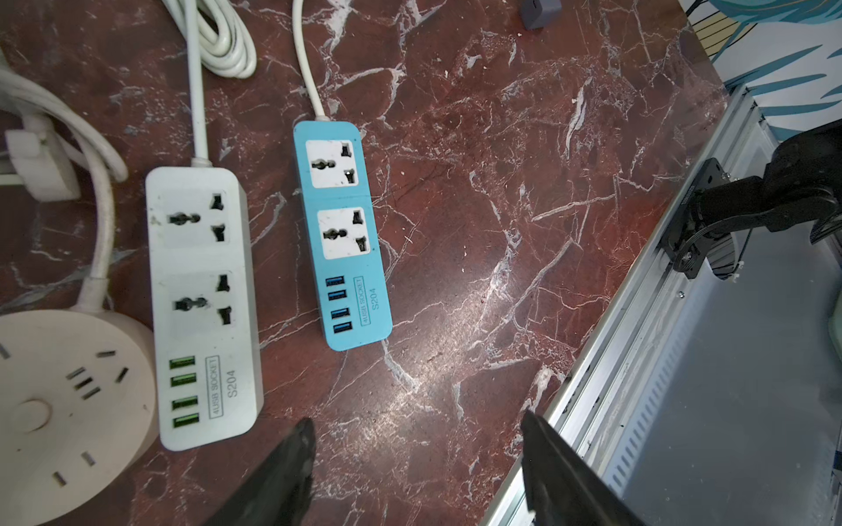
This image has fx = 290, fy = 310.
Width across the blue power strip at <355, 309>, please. I'd say 1.9 inches.
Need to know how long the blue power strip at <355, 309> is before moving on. I'd guess 6.2 inches.
